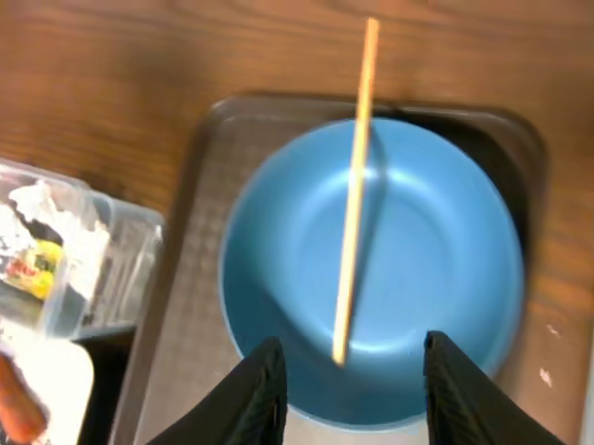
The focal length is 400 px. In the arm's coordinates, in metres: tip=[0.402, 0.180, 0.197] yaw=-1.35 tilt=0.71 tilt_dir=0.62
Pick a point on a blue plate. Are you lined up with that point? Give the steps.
Blue plate: pixel (434, 247)
Going straight down, the gripper lands at: (438, 328)
Offset right in the image ≈ 0.000 m
Offset up in the image ≈ 0.056 m
Image right, in the arm's axes = (cos(yaw), sin(yaw)) = (cos(-1.35), sin(-1.35)) = (0.219, -0.976)
Image up, in the arm's axes = (-sin(yaw), cos(yaw)) = (0.976, 0.219)
Move = offset right × image right + offset up × image up = 0.000 × (0.219, -0.976) + 0.056 × (0.976, 0.219) = (0.055, 0.012) m
Target = tip + move = (0.402, 0.180) + (0.055, 0.012) = (0.457, 0.192) m
Distance to move = √(0.055² + 0.012²) = 0.056 m
Lined up (within 0.02 m)? 0.056 ≥ 0.02, so no
